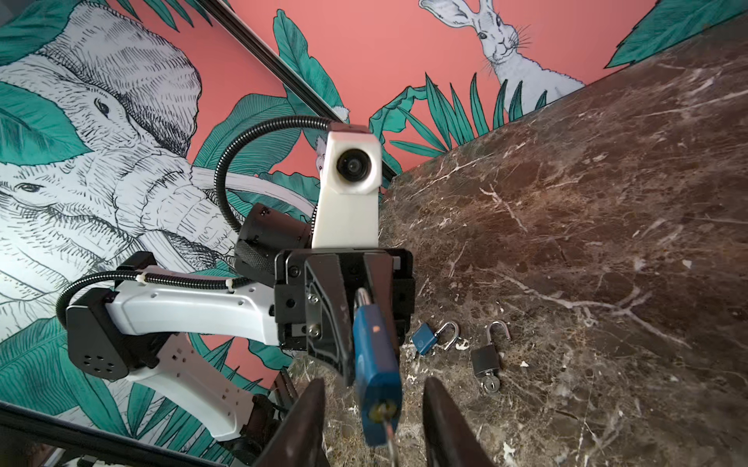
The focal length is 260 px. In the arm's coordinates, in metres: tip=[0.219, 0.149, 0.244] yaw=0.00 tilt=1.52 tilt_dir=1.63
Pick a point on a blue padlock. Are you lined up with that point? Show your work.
Blue padlock: at (374, 360)
Where the gripper would land, going straight down: (383, 400)
Error right in the image: about 0.003 m
Error up in the image: about 0.012 m
Image right, in the arm's axes = (cos(yaw), sin(yaw)) = (cos(0.00), sin(0.00)) = (1.000, 0.000)
Image up, in the arm's axes = (-sin(yaw), cos(yaw)) = (0.000, 1.000)
Move = error right * image right + error up * image up = 0.003 * (1.000, 0.000) + 0.012 * (0.000, 1.000) = (0.003, 0.012) m
Target = tip + move = (0.219, 0.149) + (0.003, 0.012) = (0.222, 0.161) m
Distance to move = sqrt(0.003^2 + 0.012^2) = 0.012 m
Lined up (within 0.02 m)? 0.012 < 0.02, so yes
